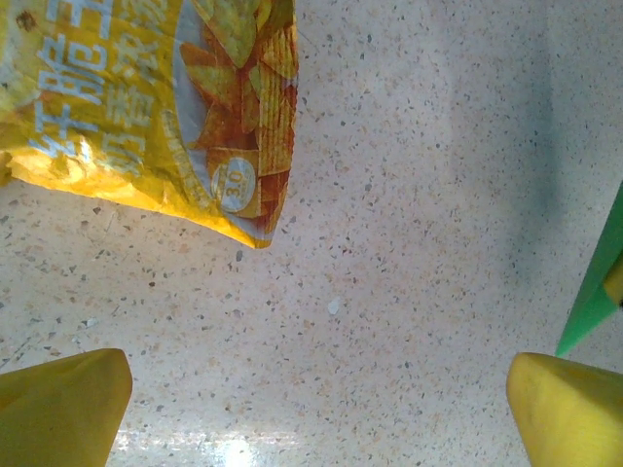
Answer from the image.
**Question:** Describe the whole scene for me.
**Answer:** A pale, speckled surface fills most of the view, with a shiny yellow packet showing pictures of chips at the upper left. Part of a green object pokes in at the right edge. Two yellow gripper fingertips show in the bottom corners.

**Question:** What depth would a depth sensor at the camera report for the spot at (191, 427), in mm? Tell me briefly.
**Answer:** Approximately 179 mm.

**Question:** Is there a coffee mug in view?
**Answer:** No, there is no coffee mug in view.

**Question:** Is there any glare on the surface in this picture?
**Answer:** Yes, there is a bright reflection of light near the bottom edge, left of the middle.

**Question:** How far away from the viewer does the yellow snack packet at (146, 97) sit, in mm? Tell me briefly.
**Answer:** Estimated at 115 mm.

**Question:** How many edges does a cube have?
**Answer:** A cube has twelve edges.

